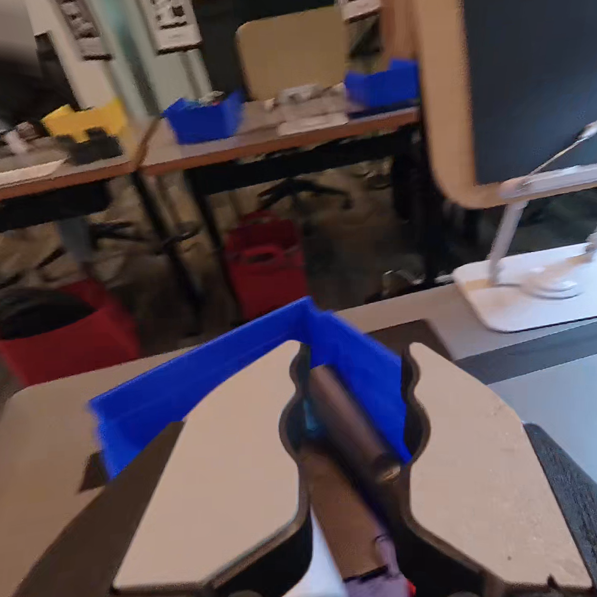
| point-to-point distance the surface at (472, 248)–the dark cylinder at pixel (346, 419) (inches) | 76.7 |
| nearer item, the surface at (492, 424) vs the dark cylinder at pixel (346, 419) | surface at (492, 424) |
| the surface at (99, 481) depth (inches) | 16.3 |
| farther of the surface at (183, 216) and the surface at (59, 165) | surface at (183, 216) |
